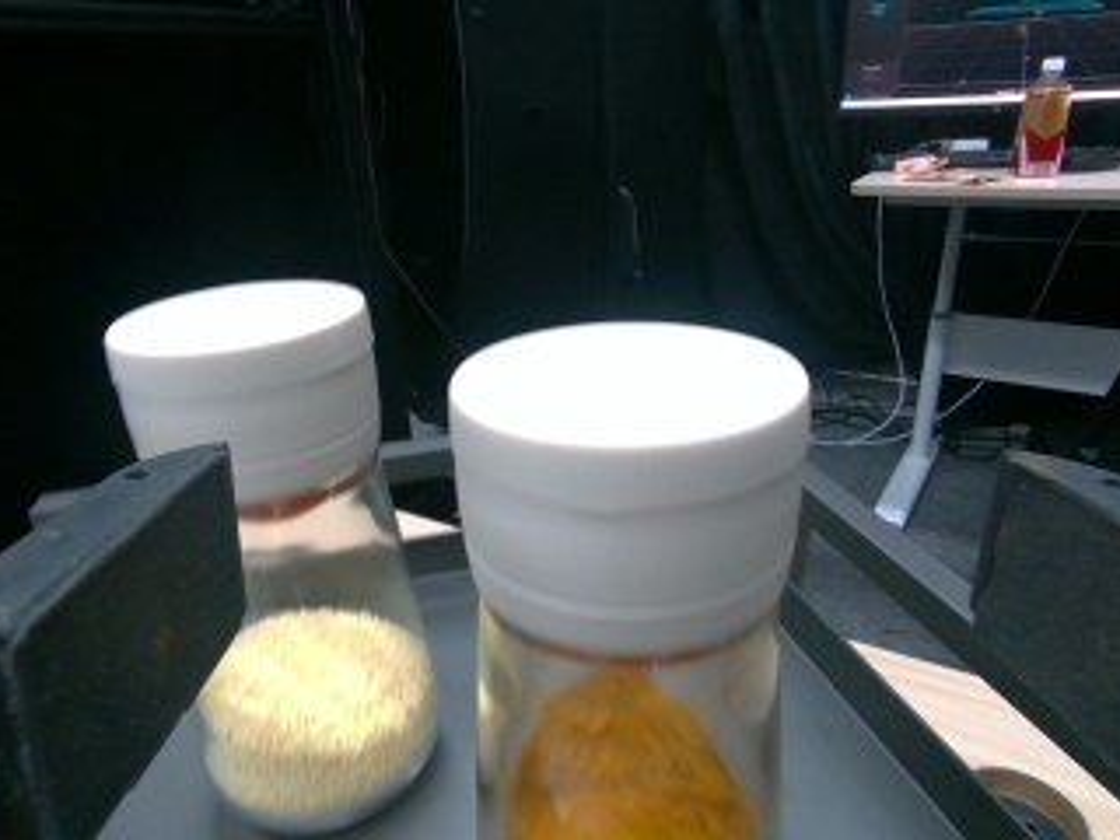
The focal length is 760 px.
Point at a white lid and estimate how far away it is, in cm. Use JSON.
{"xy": [631, 425], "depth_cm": 10.4}
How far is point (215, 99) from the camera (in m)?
1.19
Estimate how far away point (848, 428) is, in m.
2.17
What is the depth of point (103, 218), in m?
1.09
